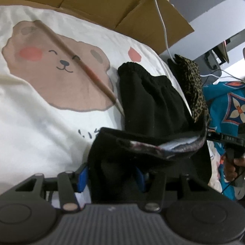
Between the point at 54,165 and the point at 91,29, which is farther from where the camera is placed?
the point at 91,29

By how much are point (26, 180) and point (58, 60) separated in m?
0.178

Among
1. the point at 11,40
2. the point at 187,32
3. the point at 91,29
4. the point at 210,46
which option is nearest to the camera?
the point at 11,40

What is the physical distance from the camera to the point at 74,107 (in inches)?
6.73

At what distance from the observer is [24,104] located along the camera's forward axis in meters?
0.123

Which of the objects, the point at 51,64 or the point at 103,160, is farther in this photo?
the point at 51,64

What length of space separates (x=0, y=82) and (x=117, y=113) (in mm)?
173

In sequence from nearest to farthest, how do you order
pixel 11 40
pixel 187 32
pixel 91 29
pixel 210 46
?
pixel 11 40, pixel 91 29, pixel 187 32, pixel 210 46

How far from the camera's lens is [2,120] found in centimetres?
10.2

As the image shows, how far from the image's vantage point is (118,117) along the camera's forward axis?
217 mm

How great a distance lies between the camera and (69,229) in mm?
40

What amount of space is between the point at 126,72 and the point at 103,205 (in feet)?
0.765

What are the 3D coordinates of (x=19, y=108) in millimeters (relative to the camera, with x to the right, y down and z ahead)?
(-109, -18, 119)

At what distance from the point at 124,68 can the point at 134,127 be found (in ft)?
0.395

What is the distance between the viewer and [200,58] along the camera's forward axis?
0.813 metres

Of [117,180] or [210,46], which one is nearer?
[117,180]

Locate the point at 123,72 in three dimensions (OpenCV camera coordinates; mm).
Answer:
(2, -96, 255)

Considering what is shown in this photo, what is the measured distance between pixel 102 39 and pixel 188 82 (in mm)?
336

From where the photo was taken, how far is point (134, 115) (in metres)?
0.214

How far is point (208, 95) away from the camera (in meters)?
0.596

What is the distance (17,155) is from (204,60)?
110.2cm

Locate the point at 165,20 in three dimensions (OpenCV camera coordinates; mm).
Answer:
(160, -371, 387)

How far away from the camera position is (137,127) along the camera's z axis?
0.683ft
